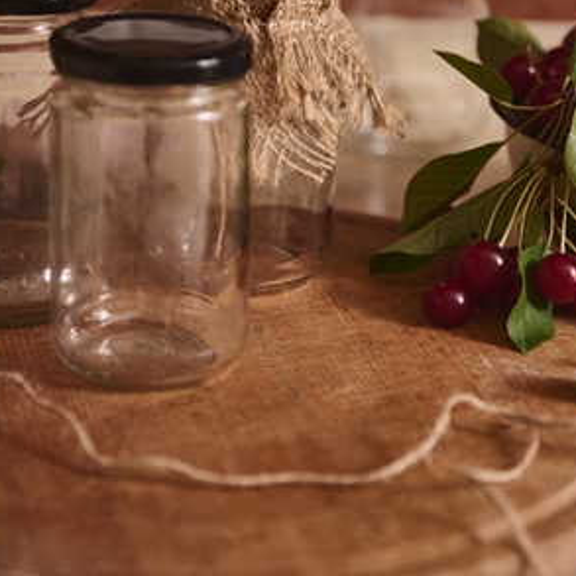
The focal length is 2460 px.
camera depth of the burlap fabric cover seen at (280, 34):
86.3 cm
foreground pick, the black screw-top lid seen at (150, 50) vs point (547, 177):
The black screw-top lid seen at (150, 50)
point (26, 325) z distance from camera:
88.1 cm
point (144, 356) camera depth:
84.8 cm
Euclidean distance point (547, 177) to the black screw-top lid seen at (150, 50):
18.8 cm
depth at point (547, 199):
90.5 cm
